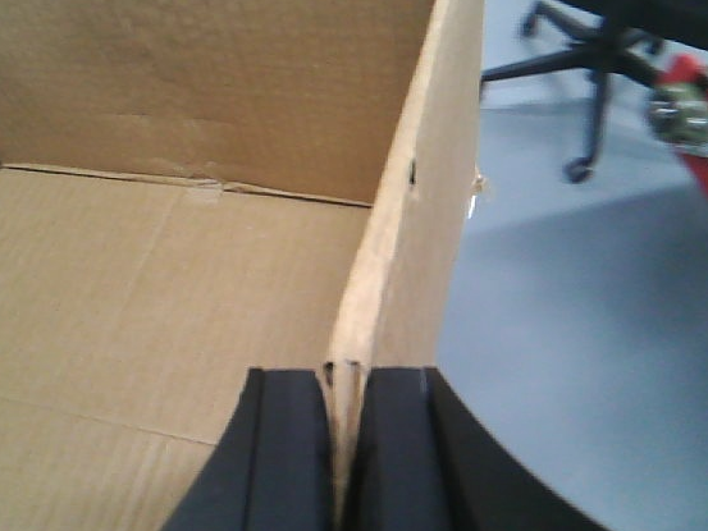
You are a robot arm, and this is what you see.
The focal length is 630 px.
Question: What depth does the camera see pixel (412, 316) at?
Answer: Roughly 172 mm.

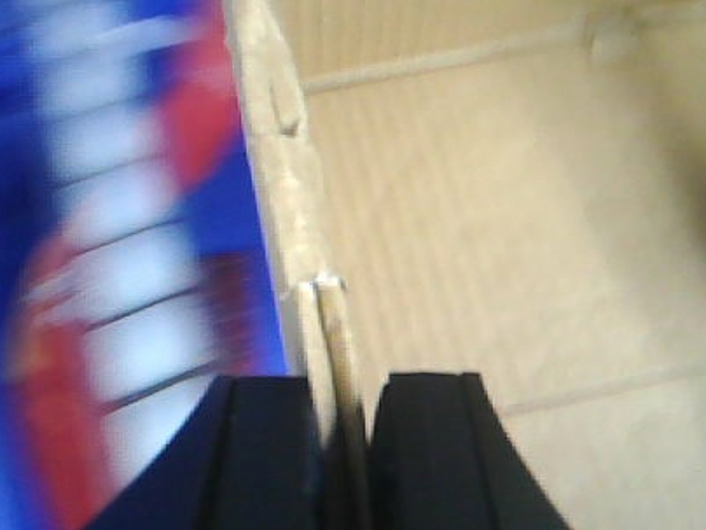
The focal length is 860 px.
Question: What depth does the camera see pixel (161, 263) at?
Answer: Roughly 351 mm.

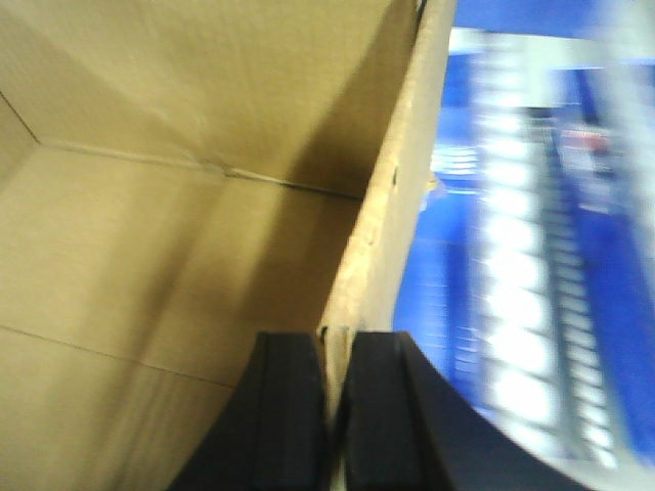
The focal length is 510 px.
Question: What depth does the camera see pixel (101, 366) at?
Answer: Roughly 310 mm.

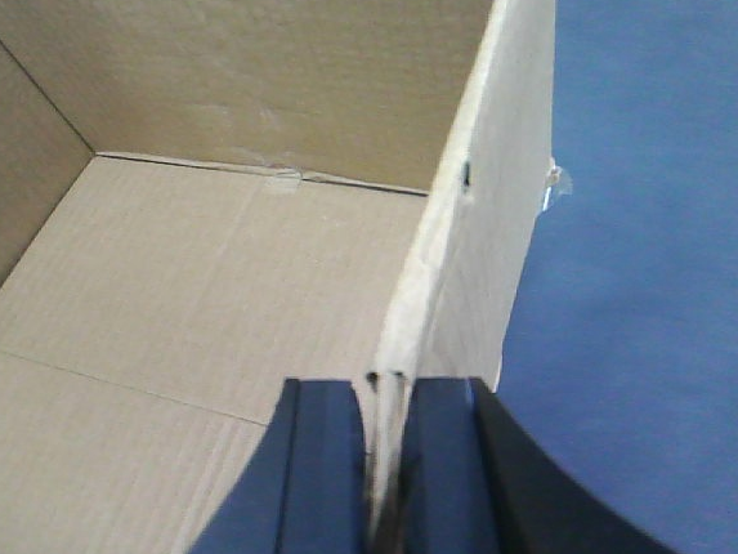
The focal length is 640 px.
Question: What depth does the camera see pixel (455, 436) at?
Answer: Roughly 93 mm.

